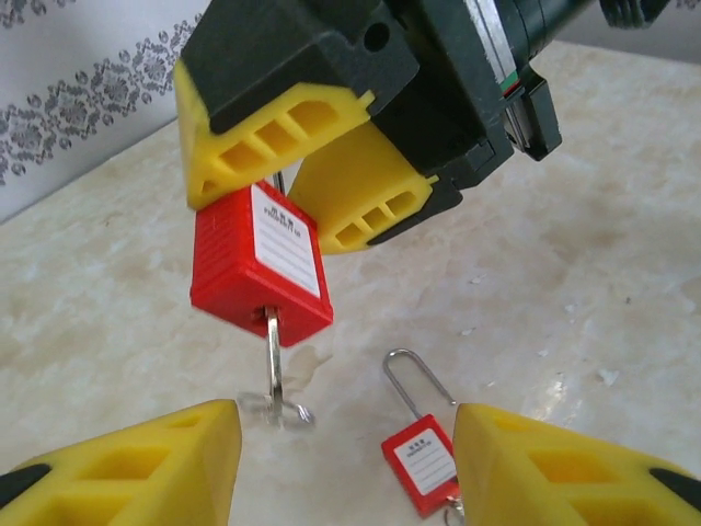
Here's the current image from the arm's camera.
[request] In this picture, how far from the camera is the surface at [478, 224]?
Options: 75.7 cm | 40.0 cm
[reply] 40.0 cm
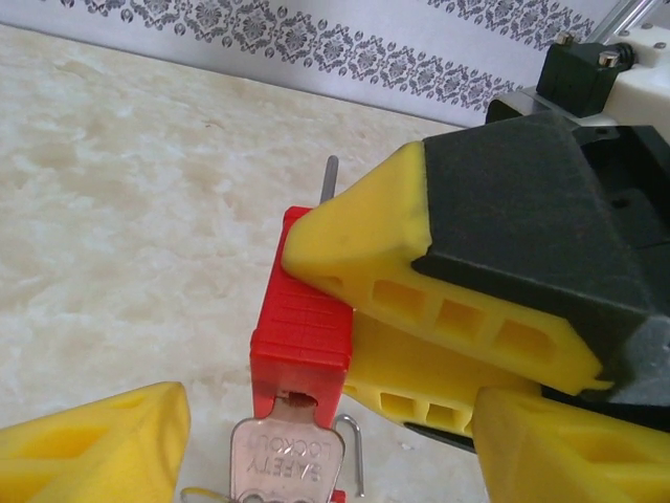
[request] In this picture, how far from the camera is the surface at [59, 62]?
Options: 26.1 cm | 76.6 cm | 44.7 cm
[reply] 44.7 cm
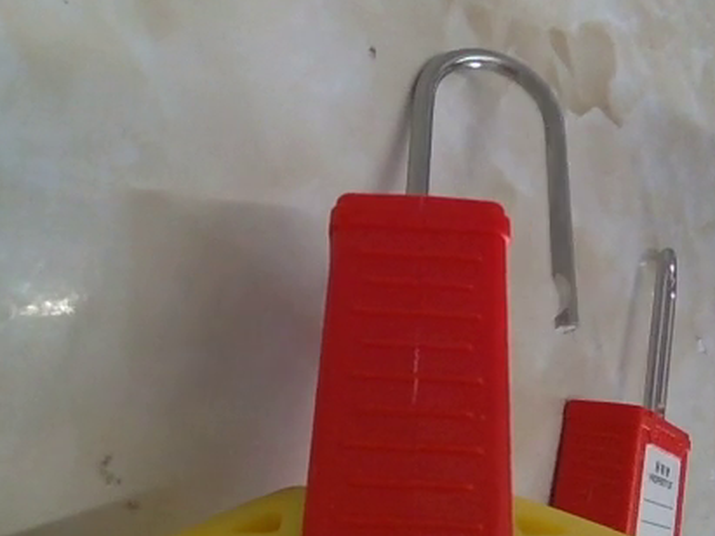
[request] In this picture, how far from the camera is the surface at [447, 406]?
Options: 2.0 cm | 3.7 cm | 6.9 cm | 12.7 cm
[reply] 6.9 cm
